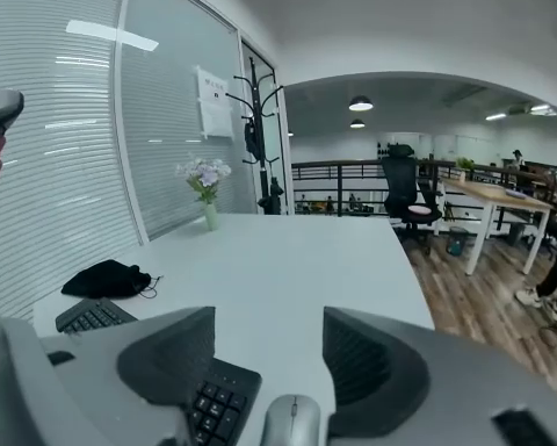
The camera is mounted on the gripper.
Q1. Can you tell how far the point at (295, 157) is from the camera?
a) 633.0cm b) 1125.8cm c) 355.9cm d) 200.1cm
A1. a

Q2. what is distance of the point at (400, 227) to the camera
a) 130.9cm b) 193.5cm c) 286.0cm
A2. b

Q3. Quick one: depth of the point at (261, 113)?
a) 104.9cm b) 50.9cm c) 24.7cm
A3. a

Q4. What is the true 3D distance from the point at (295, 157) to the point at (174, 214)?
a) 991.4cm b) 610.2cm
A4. b

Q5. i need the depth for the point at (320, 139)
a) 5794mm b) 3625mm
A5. a

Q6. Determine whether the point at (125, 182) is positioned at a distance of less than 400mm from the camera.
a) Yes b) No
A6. b

